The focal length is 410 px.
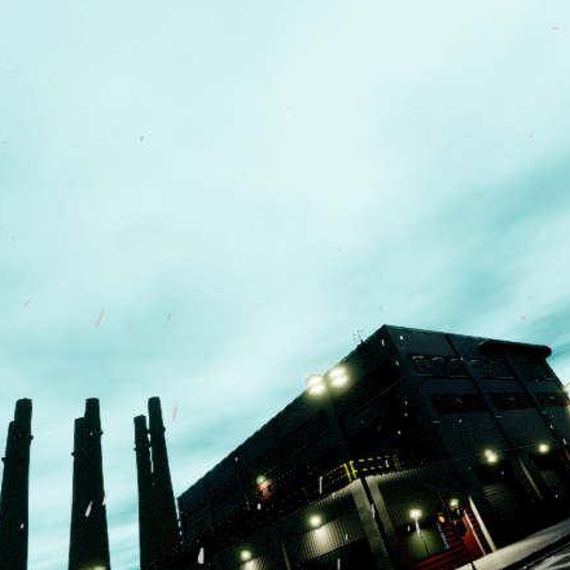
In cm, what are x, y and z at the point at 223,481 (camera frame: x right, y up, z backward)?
(-689, -2247, -4598)

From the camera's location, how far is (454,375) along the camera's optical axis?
32.4m

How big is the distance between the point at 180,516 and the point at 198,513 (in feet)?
15.3

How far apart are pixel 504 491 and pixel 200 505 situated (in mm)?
36256

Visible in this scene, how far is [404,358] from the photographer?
2942cm

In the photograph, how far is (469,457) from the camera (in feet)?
86.0

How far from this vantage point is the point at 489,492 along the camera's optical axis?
2584cm

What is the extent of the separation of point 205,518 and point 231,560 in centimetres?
2179

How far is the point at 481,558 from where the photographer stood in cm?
2075

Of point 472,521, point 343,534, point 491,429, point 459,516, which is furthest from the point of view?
point 491,429

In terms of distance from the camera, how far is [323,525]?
22131 millimetres

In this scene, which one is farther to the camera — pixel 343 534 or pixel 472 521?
pixel 472 521

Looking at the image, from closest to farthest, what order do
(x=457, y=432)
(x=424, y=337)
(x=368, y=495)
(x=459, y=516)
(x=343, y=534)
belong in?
(x=459, y=516), (x=368, y=495), (x=343, y=534), (x=457, y=432), (x=424, y=337)

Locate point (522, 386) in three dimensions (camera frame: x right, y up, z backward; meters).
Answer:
(21.56, -9.56, -37.23)

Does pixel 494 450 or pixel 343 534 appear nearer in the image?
pixel 343 534

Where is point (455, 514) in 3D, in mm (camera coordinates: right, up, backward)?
(6519, -8931, -15576)

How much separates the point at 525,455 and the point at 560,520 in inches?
173

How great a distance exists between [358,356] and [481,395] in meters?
10.0

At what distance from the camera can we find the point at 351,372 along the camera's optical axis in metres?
32.9

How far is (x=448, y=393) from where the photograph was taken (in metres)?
30.0

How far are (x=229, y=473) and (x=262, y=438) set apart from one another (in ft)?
25.0

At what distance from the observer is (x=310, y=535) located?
22.8m

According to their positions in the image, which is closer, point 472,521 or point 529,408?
point 472,521
